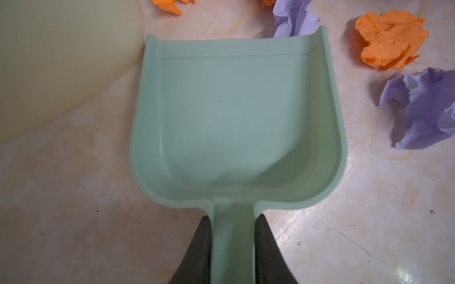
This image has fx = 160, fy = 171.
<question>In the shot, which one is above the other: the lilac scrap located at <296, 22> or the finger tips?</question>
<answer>The lilac scrap located at <296, 22> appears above the finger tips in the shot.</answer>
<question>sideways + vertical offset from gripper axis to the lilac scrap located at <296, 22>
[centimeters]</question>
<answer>It's 6.5 cm to the right and 11.0 cm up.</answer>
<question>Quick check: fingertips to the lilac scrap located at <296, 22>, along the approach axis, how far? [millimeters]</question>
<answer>116 mm ahead.</answer>
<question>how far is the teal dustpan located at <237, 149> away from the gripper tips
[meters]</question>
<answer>0.055 m in a straight line.</answer>
